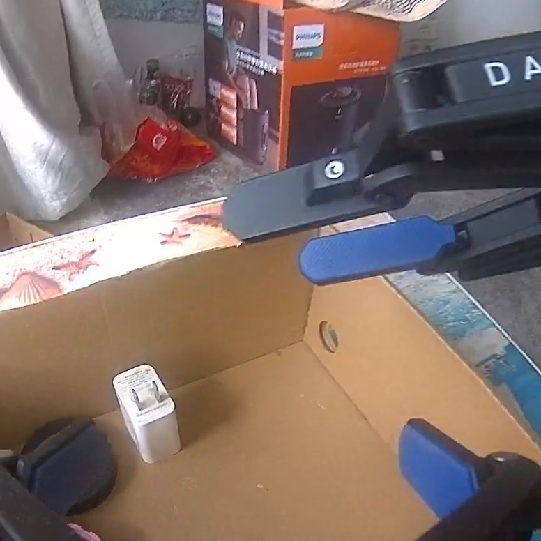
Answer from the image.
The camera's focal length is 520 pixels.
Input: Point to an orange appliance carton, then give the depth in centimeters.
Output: [302, 67], 127.8 cm
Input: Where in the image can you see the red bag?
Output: [162, 147]
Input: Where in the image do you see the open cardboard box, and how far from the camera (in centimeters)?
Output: [316, 332], 38.2 cm
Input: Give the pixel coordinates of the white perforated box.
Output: I don't see a white perforated box.
